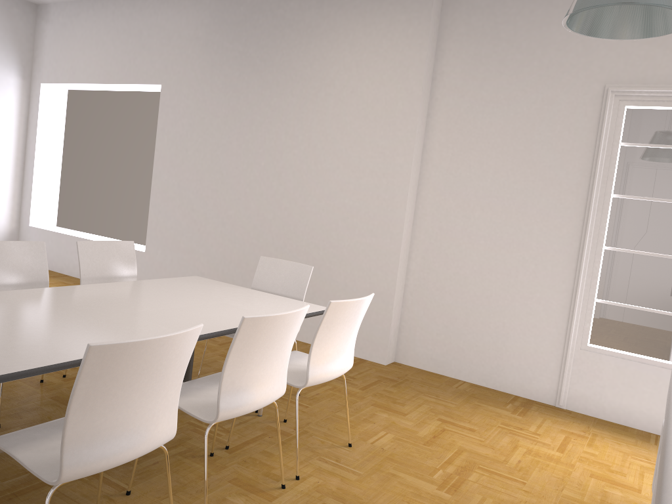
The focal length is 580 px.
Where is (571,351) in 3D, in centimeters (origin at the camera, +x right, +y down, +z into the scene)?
(184, 87, 454)

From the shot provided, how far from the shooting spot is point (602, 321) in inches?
177

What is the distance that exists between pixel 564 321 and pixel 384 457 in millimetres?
2062

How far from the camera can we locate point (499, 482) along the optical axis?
10.5 ft

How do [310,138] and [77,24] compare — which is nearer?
[310,138]

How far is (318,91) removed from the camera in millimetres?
5540

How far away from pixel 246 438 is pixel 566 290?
8.96 ft

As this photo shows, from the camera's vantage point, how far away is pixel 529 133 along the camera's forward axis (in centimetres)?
471

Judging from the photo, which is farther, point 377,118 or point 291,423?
point 377,118

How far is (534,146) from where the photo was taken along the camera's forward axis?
15.4ft

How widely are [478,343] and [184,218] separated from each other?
346 centimetres

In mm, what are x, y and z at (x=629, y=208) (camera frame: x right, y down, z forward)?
(2215, -237, 4389)

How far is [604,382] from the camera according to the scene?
444 cm

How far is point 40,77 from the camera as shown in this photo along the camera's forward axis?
7821 mm

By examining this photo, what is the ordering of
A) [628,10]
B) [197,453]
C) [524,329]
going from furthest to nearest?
[524,329] > [197,453] > [628,10]

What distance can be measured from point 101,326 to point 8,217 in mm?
6301

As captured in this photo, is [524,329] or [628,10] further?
[524,329]

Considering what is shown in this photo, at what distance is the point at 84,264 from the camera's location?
396 centimetres

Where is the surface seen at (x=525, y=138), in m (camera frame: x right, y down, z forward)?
(1.54, -0.83, 4.73)

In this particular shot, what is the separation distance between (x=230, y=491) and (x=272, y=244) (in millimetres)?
3280

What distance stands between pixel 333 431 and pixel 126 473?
50.1 inches

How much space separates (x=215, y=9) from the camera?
621cm

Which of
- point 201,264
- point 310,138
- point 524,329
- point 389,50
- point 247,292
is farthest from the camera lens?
point 201,264
